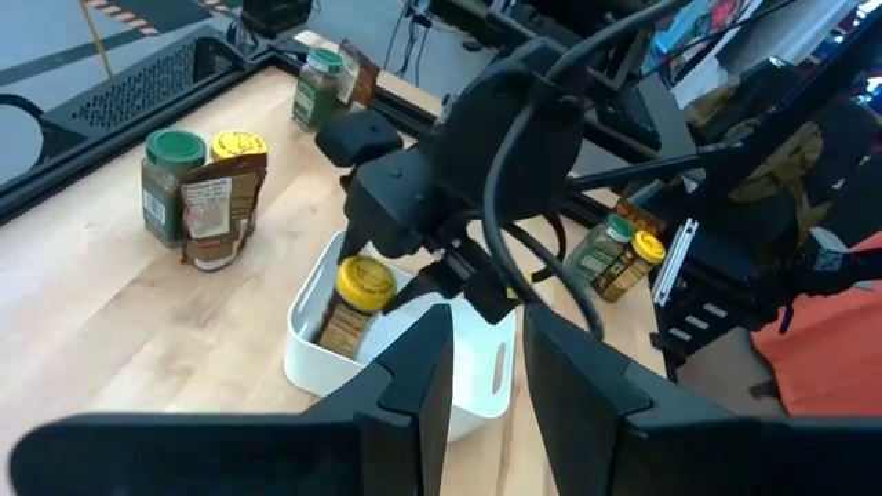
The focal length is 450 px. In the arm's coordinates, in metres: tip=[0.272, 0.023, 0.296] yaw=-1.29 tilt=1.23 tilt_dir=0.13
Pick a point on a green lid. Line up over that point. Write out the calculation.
Green lid: pixel (175, 146)
Spot straight below the gripper: below the image
Gap right in the image ≈ -0.181 m
Gap up in the image ≈ 0.271 m
Image right, in the arm's axes = (cos(yaw), sin(yaw)) = (cos(-1.29), sin(-1.29)) = (0.277, -0.961)
Image up, in the arm's axes = (-sin(yaw), cos(yaw)) = (0.961, 0.277)
Move = gap right × image right + gap up × image up = -0.181 × (0.277, -0.961) + 0.271 × (0.961, 0.277) = (0.210, 0.249) m
Goal = tip + move = (0.272, 0.023) + (0.210, 0.249) = (0.482, 0.272) m
Length of the move = √(0.210² + 0.249²) = 0.326 m
Lined up before the move (within 0.02 m)? 0.326 ≥ 0.02, so no
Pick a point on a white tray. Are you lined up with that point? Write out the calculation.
White tray: pixel (320, 371)
Spot straight below the gripper: below the image
Gap right in the image ≈ -0.013 m
Gap up in the image ≈ 0.137 m
Image right, in the arm's axes = (cos(yaw), sin(yaw)) = (cos(-1.29), sin(-1.29)) = (0.277, -0.961)
Image up, in the arm's axes = (-sin(yaw), cos(yaw)) = (0.961, 0.277)
Move = gap right × image right + gap up × image up = -0.013 × (0.277, -0.961) + 0.137 × (0.961, 0.277) = (0.128, 0.050) m
Goal = tip + move = (0.272, 0.023) + (0.128, 0.050) = (0.400, 0.073) m
Length of the move = √(0.128² + 0.050²) = 0.137 m
Lined up (within 0.02 m)? 0.137 ≥ 0.02, so no
